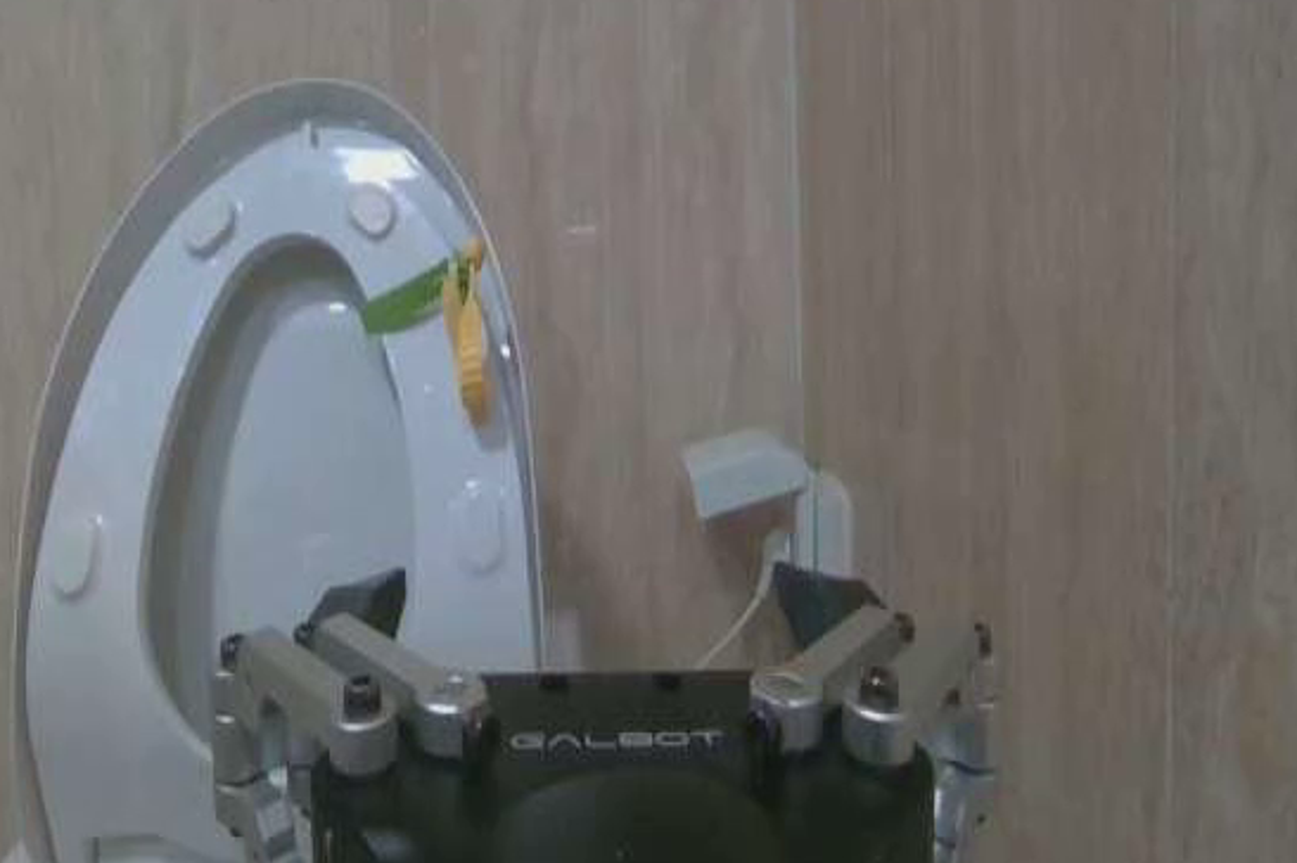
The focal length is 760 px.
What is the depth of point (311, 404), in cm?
62.8
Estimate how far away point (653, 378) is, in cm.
88.8
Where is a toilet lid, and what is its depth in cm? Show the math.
Location: (311, 456)
Endpoints: (26, 485), (527, 448)
Size in pixels = sqrt((527 - 26)^2 + (485 - 448)^2) = 502 px
Physical size ≈ 38.0 cm
Distance from the camera = focal length * physical size / size in pixels = 760 * 38.0 / 502 = 57.5 cm
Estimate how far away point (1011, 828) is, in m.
0.555
